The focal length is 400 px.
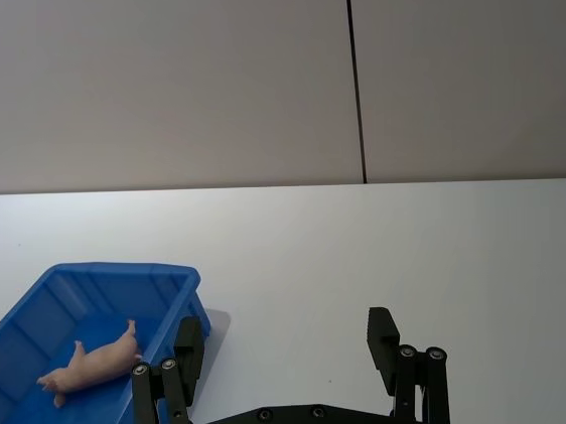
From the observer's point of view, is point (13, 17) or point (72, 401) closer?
point (72, 401)

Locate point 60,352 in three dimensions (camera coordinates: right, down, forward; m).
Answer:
(-0.233, 0.148, 0.402)

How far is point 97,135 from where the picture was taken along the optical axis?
2.075ft

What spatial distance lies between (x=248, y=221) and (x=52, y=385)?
0.288 meters

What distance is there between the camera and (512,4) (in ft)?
1.294

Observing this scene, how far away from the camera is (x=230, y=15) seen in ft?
1.540

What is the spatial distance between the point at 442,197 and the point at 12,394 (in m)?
0.505

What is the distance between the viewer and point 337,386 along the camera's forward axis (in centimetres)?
32.7

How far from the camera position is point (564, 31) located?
1.301ft

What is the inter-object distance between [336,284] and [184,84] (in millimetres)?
337

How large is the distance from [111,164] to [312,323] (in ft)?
1.526

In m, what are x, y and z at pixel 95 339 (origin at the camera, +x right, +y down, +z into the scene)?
(-0.200, 0.136, 0.410)

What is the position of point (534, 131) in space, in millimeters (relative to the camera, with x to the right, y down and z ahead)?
(288, -92, 462)

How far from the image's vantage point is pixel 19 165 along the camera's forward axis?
72.1cm

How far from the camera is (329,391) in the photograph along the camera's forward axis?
1.065 ft

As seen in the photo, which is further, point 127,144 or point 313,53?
point 127,144

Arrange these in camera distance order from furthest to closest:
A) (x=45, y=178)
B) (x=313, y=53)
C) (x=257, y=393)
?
(x=45, y=178), (x=313, y=53), (x=257, y=393)

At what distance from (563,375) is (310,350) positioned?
19.7cm

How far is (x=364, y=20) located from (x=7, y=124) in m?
0.603

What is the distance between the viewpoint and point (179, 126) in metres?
0.585

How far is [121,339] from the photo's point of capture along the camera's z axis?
36.8cm

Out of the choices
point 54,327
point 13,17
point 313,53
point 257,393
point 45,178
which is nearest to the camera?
point 257,393

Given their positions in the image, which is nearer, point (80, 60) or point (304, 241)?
point (304, 241)
